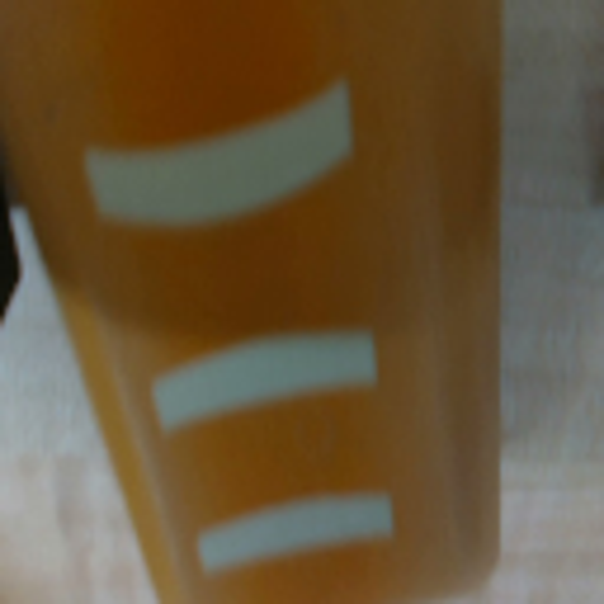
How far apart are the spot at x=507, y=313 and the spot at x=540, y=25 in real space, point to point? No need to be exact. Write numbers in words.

three centimetres

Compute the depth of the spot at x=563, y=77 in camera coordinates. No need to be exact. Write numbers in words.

seven centimetres

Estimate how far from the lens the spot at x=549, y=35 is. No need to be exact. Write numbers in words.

seven centimetres

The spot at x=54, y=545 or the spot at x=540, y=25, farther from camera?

the spot at x=54, y=545

